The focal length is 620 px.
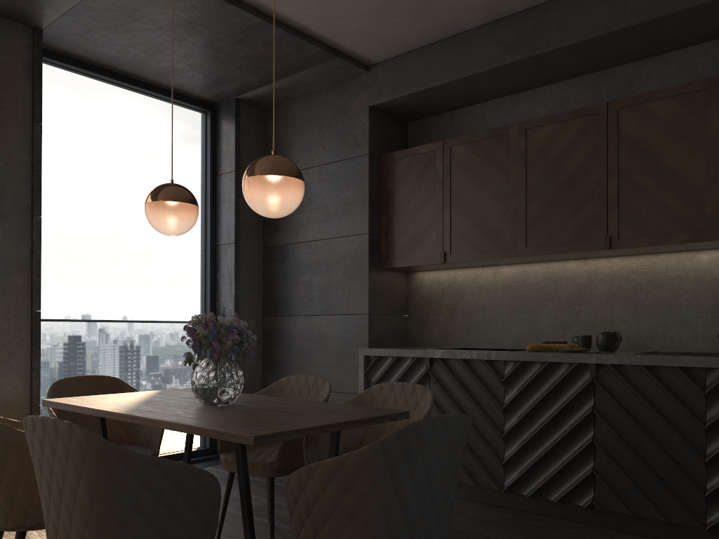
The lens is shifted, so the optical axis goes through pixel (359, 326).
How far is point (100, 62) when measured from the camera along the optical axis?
14.6 ft

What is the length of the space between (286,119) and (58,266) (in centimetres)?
217

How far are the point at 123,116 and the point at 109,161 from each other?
14.8 inches

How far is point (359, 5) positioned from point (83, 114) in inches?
84.7

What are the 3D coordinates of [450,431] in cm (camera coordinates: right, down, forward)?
(27, 31, 181)

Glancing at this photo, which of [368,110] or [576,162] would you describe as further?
[368,110]

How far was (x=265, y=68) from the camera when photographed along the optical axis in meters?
4.55

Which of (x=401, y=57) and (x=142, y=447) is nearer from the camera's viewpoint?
(x=142, y=447)

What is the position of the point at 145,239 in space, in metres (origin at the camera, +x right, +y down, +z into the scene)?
(-1.67, -0.68, 4.84)

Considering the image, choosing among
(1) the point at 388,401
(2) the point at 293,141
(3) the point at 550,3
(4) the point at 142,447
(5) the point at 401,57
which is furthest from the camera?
(2) the point at 293,141

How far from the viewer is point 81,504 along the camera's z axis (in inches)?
67.0

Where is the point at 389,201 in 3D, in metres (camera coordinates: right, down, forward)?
(0.22, -0.94, 4.67)

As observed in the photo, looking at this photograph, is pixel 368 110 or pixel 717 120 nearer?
pixel 717 120

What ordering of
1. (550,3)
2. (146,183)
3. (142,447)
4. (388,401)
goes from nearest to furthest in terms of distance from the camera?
(388,401)
(142,447)
(550,3)
(146,183)

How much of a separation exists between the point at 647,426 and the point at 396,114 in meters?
2.92

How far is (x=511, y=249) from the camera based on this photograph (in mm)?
4000

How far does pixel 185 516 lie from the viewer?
1.83 m

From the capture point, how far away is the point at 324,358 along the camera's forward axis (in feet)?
16.1

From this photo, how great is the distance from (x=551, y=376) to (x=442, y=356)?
73cm

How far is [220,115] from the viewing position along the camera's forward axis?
526cm

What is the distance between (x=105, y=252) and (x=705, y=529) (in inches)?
165

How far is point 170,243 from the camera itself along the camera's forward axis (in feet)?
16.4

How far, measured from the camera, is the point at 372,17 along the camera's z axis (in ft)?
12.8
